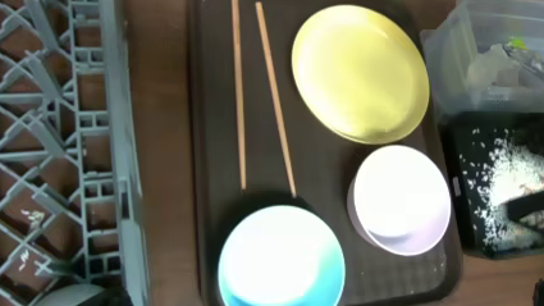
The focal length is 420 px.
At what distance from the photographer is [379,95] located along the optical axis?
515mm

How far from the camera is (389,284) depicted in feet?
1.482

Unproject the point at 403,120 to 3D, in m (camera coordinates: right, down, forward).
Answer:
(0.166, -0.040, 0.508)

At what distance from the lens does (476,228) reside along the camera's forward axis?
0.497 metres

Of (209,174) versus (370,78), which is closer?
(209,174)

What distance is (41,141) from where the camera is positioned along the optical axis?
377 millimetres

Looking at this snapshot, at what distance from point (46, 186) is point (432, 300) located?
41.0 cm

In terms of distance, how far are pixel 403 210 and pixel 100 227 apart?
1.048ft

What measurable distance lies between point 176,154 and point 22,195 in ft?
0.439

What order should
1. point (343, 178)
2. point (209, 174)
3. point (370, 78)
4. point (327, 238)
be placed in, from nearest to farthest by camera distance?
point (327, 238) < point (209, 174) < point (343, 178) < point (370, 78)

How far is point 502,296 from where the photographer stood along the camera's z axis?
1.590 feet

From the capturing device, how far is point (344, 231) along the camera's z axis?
45.6 centimetres

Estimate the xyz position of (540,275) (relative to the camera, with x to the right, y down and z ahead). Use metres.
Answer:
(0.357, 0.164, 0.507)

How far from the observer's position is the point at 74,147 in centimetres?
40.7

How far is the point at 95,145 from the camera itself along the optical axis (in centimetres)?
41.7

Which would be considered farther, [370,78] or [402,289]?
[370,78]

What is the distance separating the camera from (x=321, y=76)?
0.500 meters

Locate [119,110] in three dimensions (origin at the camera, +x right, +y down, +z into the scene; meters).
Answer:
(-0.116, -0.033, 0.339)

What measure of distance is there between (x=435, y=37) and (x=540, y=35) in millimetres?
191

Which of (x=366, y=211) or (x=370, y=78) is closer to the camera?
(x=366, y=211)

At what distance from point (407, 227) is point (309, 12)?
29.2 cm

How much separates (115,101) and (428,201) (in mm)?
341

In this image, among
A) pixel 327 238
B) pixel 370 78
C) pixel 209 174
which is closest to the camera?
pixel 327 238
